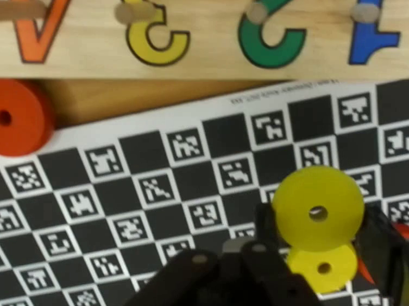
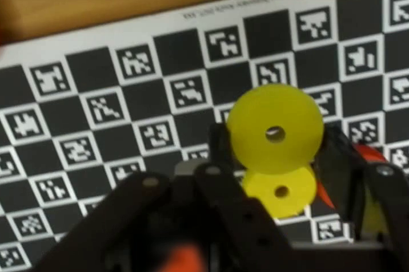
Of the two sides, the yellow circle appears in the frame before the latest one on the right.
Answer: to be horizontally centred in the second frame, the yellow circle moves left.
